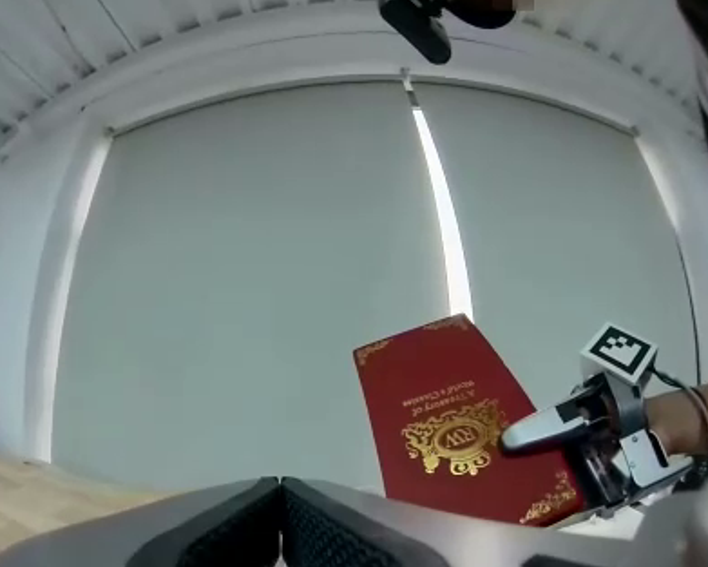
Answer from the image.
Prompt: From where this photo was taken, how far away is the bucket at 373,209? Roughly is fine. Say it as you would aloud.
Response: no bucket in view

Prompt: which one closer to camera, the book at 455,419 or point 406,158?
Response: the book at 455,419

